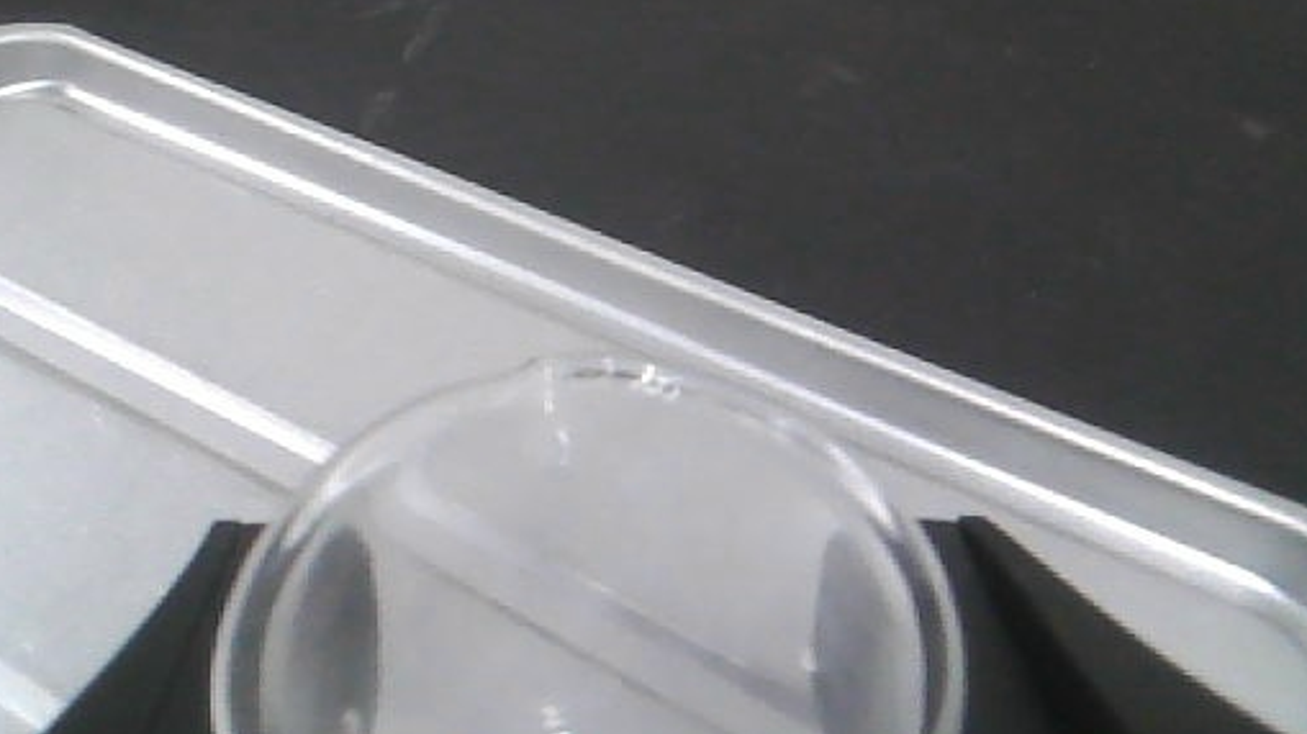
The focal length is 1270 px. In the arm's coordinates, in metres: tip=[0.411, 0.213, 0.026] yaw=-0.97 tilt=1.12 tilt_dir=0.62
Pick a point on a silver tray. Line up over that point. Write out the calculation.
Silver tray: at (96, 293)
Where the gripper would land: (600, 634)
Error right in the picture: about -0.079 m
Error up in the picture: about 0.075 m
Picture right, in the arm's axes = (cos(yaw), sin(yaw)) = (cos(-0.97), sin(-0.97)) = (0.565, -0.825)
Picture up, in the arm's axes = (-sin(yaw), cos(yaw)) = (0.825, 0.565)
Move = error right * picture right + error up * picture up = -0.079 * (0.565, -0.825) + 0.075 * (0.825, 0.565) = (0.017, 0.108) m
Goal = tip + move = (0.411, 0.213) + (0.017, 0.108) = (0.428, 0.321) m
Length of the move = sqrt(0.017^2 + 0.108^2) = 0.109 m
Lined up already (within 0.02 m)? 0.109 >= 0.02, so no
